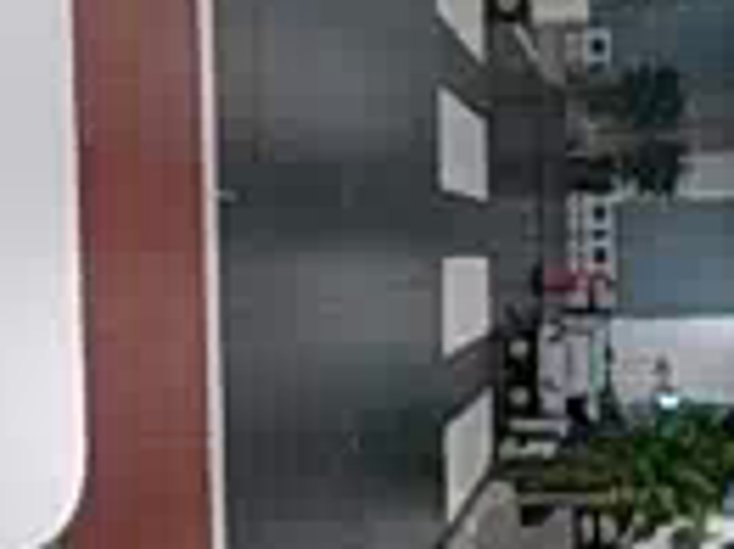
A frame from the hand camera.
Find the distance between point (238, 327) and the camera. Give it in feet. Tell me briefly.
11.1 feet, roughly.

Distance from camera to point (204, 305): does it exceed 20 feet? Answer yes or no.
no

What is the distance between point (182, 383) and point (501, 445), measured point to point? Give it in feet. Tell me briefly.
22.2 feet or so.

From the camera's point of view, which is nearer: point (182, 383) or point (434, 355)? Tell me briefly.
point (182, 383)

